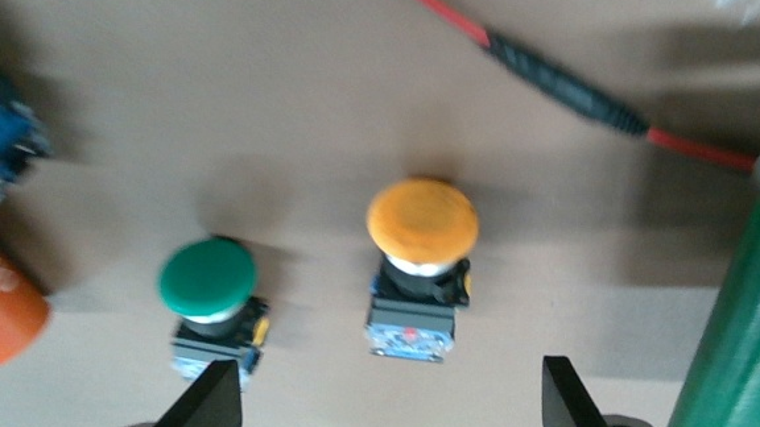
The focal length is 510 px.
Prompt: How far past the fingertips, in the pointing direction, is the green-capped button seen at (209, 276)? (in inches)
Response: 2.0 in

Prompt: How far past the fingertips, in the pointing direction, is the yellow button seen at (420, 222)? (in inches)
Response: 0.8 in

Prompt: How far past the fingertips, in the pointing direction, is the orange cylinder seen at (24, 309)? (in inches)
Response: 3.2 in

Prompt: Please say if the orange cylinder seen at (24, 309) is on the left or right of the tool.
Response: left

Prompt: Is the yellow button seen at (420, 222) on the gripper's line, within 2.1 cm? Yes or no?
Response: no

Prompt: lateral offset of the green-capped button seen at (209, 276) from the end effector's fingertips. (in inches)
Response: 3.2 in left

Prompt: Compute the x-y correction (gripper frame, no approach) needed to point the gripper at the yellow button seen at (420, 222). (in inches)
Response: 0.3 in right, then 1.8 in up

